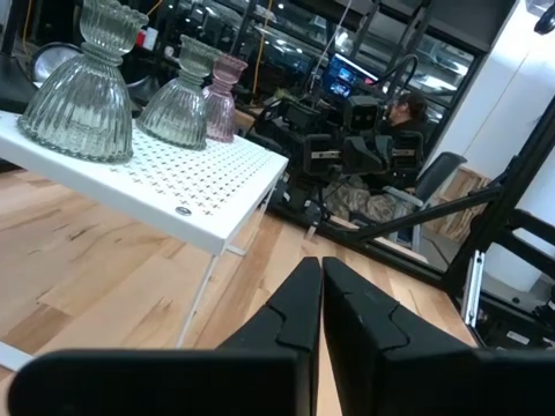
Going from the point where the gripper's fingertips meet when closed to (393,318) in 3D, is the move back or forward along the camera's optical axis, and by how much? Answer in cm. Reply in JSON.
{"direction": "back", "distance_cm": 4.2}

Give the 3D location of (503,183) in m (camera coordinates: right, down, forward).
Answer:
(0.418, -0.046, 0.677)

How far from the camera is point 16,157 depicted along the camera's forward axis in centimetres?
22.5

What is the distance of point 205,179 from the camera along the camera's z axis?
0.296 m

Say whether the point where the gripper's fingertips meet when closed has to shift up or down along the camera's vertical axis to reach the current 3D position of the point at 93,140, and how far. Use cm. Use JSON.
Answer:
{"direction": "up", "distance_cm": 6.3}

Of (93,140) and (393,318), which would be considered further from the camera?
(93,140)

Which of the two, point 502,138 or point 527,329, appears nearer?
point 527,329

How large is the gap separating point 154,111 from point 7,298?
0.209 metres

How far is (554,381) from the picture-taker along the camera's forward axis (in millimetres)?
34

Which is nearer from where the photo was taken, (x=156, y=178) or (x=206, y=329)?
(x=156, y=178)

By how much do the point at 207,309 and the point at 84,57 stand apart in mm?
287

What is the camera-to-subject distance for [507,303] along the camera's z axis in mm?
924

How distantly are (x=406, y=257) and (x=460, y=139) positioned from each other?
3.040 metres

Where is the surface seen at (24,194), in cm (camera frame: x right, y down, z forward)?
(-32.9, -1.7, 49.3)

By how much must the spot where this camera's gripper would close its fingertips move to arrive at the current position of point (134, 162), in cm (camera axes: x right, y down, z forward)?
(-11.5, -5.3, 16.1)

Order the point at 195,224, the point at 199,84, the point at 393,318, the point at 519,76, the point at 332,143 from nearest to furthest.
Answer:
the point at 393,318, the point at 195,224, the point at 199,84, the point at 332,143, the point at 519,76

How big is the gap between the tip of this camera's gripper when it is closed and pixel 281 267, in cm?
49.9

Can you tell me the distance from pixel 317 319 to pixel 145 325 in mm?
329

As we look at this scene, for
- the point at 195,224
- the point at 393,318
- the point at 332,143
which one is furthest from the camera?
the point at 332,143

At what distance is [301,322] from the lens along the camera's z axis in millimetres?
66

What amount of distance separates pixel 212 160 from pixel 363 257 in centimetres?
53.7

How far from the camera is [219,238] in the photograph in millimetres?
219

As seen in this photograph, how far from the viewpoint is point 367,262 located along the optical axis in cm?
78.4

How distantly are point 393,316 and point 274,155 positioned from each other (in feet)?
1.391

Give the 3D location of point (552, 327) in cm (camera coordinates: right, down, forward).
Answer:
(64.9, 28.3, 85.4)

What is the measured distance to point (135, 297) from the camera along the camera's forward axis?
392 mm

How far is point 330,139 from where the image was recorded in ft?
2.010
